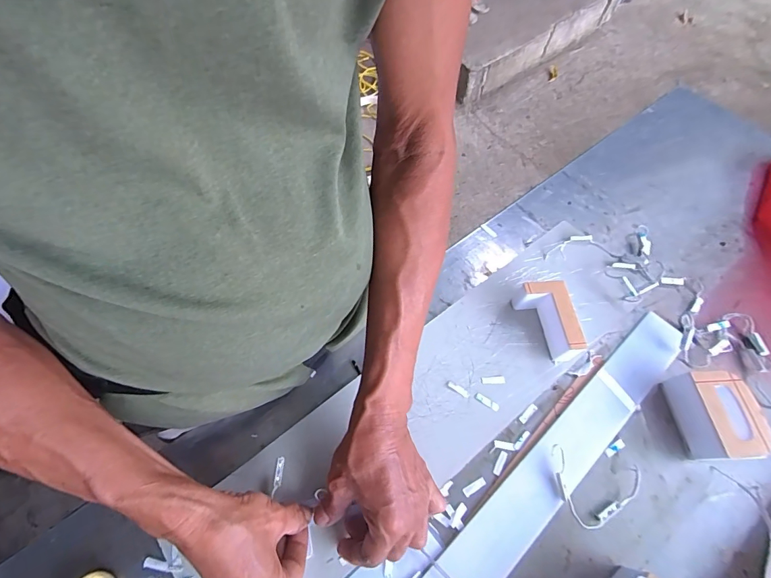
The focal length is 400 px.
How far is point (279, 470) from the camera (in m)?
0.381
